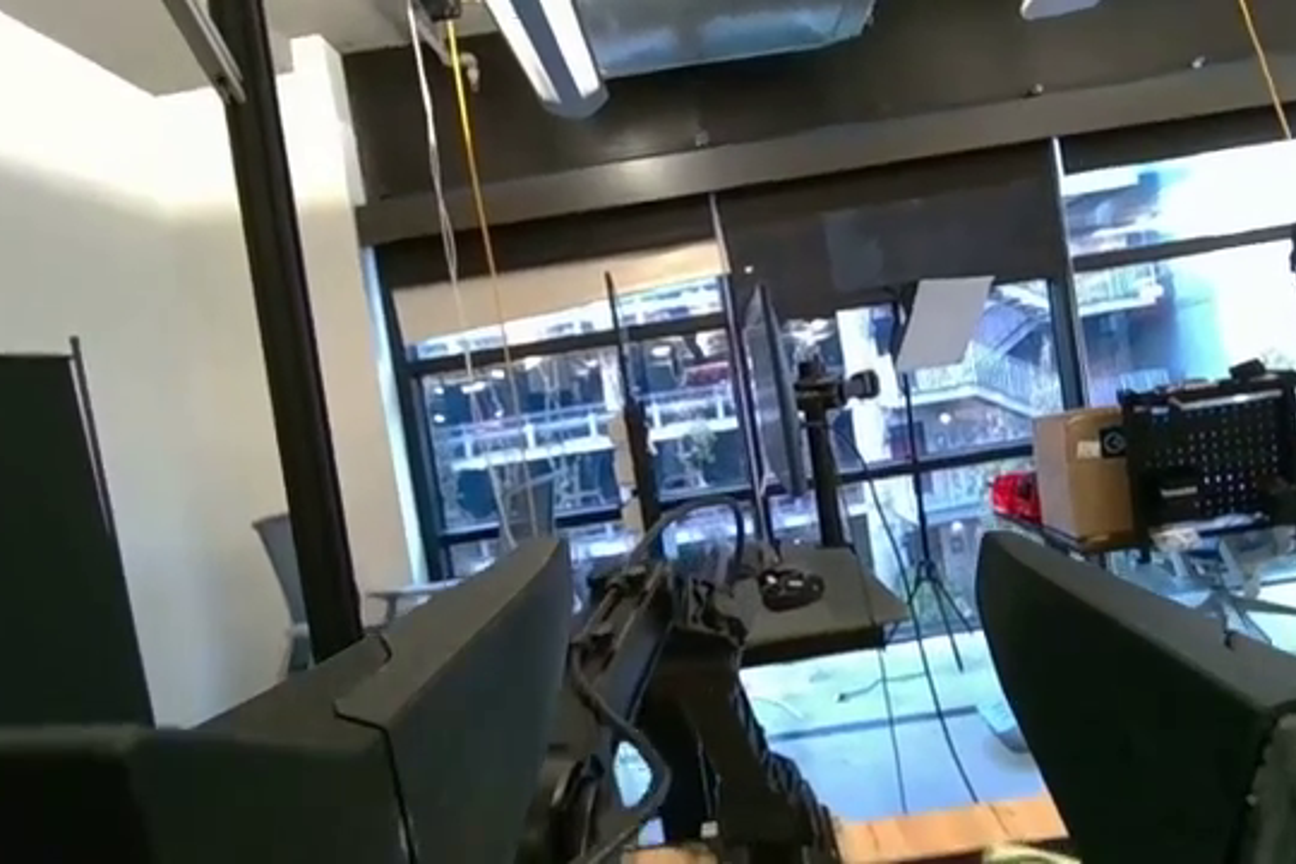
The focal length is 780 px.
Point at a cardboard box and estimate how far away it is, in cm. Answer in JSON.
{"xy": [1081, 469], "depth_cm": 230.1}
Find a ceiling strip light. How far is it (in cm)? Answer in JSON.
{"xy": [548, 49], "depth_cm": 218.3}
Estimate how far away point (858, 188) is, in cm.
351.6
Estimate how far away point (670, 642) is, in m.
0.52
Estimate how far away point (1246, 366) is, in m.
2.18
